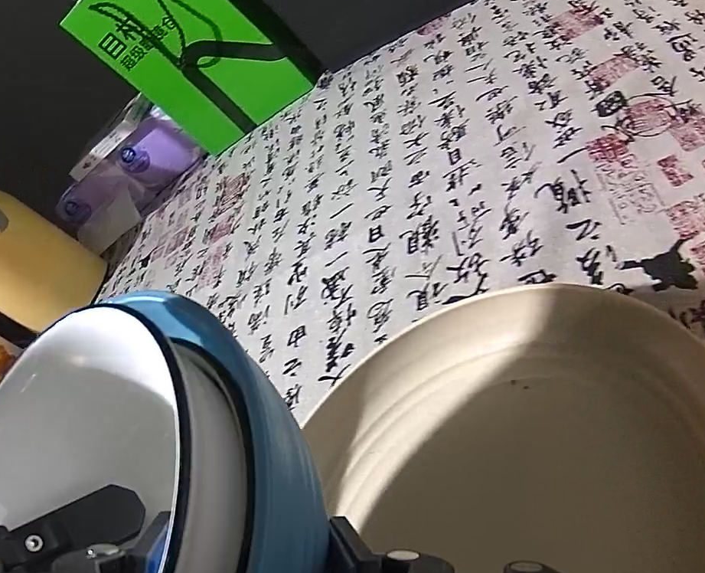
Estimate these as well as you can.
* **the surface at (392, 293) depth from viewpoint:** 0.339 meters
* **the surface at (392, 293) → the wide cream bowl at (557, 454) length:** 0.162 meters
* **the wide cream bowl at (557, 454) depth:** 0.197 meters
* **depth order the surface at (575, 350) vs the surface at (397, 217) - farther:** The surface at (397, 217)
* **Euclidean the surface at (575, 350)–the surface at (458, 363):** 0.054 meters
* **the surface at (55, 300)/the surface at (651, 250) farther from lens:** The surface at (55, 300)
